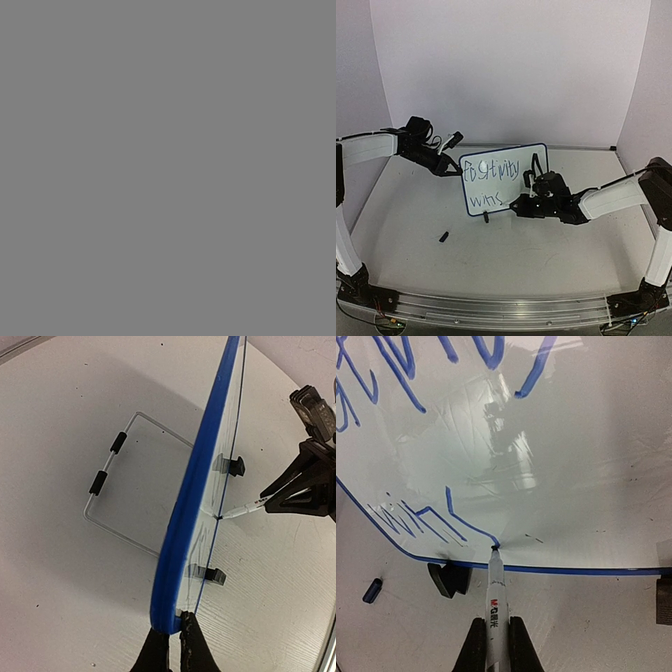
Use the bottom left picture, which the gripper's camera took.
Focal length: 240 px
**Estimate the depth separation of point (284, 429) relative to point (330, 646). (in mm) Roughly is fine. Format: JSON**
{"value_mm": 138}

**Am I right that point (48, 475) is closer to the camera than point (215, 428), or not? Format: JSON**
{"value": false}

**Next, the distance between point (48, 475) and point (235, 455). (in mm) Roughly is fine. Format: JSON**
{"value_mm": 267}

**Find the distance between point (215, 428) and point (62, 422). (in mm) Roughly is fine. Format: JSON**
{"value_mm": 265}

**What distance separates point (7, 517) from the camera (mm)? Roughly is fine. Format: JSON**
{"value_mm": 213}

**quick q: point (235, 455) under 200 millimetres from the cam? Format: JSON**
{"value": false}

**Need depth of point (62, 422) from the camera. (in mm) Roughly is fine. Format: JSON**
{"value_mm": 269}

